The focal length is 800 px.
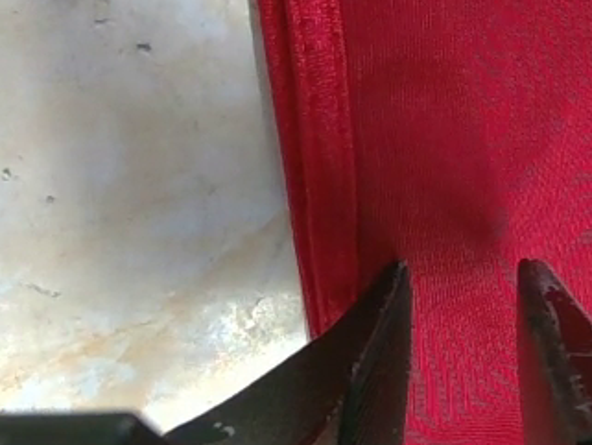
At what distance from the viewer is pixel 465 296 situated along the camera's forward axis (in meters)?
0.162

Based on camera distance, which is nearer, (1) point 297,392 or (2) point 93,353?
(1) point 297,392

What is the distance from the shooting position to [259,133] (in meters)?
0.123

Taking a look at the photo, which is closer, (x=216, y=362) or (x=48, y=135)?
(x=48, y=135)

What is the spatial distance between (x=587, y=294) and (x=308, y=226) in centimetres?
8.5

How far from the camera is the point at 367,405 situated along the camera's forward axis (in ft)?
0.294

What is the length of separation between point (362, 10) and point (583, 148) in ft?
0.207

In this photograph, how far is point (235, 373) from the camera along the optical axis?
5.82 inches

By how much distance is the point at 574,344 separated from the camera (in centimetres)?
9.7

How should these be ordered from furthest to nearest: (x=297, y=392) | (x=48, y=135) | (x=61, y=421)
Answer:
(x=48, y=135)
(x=297, y=392)
(x=61, y=421)

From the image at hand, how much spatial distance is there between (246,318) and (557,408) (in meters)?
0.070

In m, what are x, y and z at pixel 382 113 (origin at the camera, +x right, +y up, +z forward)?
(0.014, 0.018, 0.129)

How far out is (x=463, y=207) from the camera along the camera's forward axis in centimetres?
14.9

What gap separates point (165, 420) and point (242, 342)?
1.9 centimetres

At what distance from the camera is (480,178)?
14.6 cm

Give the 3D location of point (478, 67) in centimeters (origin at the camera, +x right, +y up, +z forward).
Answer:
(3.1, 2.7, 13.3)

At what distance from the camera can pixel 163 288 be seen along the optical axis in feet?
0.431

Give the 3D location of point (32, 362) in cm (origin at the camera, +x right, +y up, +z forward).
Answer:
(-3.8, -2.0, 12.8)

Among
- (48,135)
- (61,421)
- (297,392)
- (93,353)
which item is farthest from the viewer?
(93,353)

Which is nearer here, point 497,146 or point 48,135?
point 48,135

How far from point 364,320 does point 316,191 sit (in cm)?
2.6

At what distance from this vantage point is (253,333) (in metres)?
0.144
